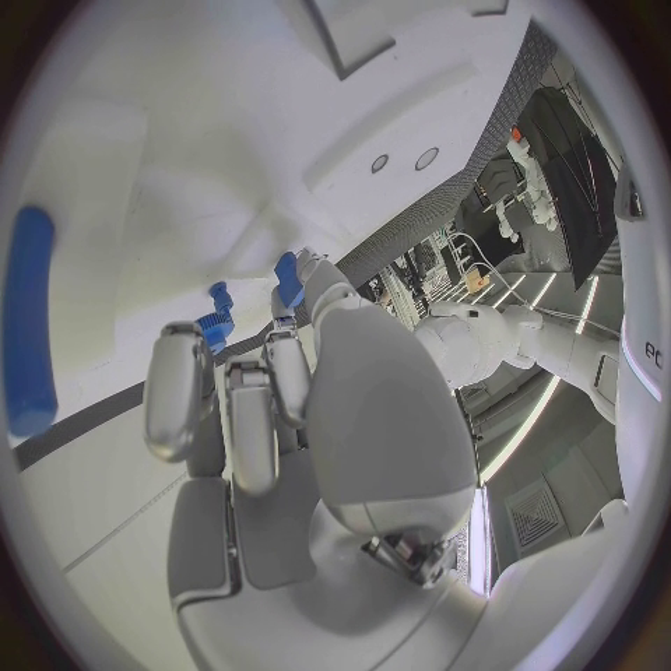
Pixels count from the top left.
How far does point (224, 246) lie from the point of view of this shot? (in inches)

3.8 in

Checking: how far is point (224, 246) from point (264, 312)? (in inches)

6.8 in

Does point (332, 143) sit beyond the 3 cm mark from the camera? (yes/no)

yes

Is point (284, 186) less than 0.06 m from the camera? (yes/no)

no

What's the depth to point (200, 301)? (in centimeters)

12.7 cm

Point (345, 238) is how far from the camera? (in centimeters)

19.1 cm

